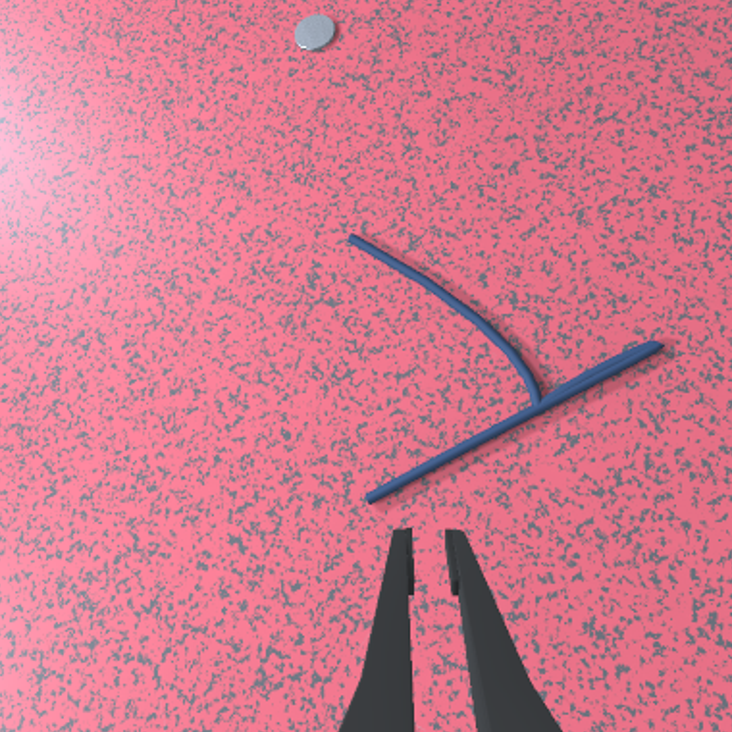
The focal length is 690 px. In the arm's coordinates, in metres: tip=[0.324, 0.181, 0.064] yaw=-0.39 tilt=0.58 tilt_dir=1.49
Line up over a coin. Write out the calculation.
Coin: pixel (314, 31)
Where the gripper would land: (467, 538)
Error right in the picture ≈ -0.070 m
Error up in the picture ≈ 0.237 m
Picture right, in the arm's axes = (cos(yaw), sin(yaw)) = (cos(-0.39), sin(-0.39)) = (0.925, -0.380)
Picture up, in the arm's axes = (-sin(yaw), cos(yaw)) = (0.380, 0.925)
Move = error right × picture right + error up × picture up = -0.070 × (0.925, -0.380) + 0.237 × (0.380, 0.925) = (0.025, 0.246) m
Target = tip + move = (0.324, 0.181) + (0.025, 0.246) = (0.349, 0.427) m
Distance to move = √(0.025² + 0.246²) = 0.247 m
Lined up already (within 0.02 m)? 0.247 ≥ 0.02, so no
